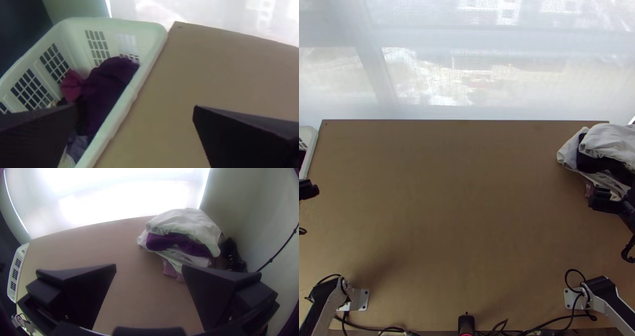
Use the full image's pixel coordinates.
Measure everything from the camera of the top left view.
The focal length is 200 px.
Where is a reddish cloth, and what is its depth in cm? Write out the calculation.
Pixel: (73, 85)
Opposite edges: (65, 99), (78, 74)
Apparent span = √((78 - 65)² + (99 - 74)²) = 28 px
Real span ≈ 10.2 cm
Depth = focal length · real span / apparent span = 200 · 10.2 / 28 = 72.9 cm
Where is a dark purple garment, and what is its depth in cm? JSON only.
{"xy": [103, 94], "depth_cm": 60.7}
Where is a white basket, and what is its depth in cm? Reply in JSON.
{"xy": [110, 131], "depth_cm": 32.3}
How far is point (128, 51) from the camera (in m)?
0.627
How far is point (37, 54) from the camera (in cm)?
60.2
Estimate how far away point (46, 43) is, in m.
0.630
